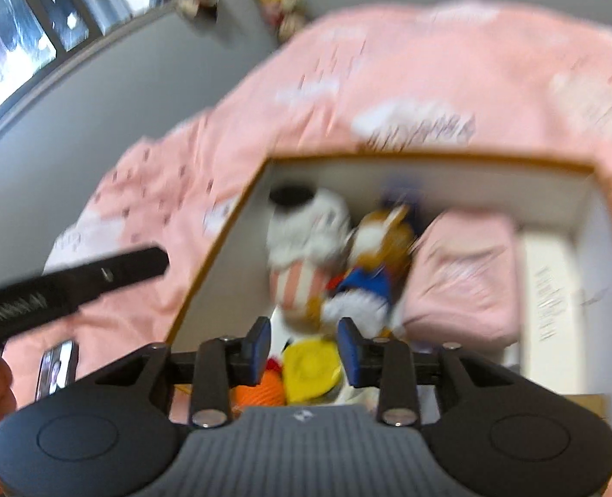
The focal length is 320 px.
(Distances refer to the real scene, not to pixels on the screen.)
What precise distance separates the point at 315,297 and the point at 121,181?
411mm

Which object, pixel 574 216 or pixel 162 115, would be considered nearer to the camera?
pixel 574 216

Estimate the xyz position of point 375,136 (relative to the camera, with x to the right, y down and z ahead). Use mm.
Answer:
(89, -143, 391)

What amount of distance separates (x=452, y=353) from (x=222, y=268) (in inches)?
7.38

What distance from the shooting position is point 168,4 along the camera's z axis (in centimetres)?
115.7

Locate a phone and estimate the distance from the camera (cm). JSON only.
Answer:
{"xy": [56, 367], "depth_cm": 25.1}

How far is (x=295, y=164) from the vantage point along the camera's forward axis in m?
0.28

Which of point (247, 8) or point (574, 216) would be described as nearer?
point (574, 216)

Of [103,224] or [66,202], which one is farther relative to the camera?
[66,202]

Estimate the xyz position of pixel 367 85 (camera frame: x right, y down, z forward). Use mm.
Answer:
(90, -240, 427)

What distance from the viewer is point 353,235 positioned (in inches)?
10.62

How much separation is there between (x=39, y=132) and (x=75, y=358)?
1165mm

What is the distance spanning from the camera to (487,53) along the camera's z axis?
345 millimetres

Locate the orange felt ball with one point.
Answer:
(263, 391)

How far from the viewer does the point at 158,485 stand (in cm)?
3.6

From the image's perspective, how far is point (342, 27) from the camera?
82.6 centimetres

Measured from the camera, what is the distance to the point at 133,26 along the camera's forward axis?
1065mm

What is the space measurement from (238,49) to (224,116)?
1.33 m

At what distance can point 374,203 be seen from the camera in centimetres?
29.2
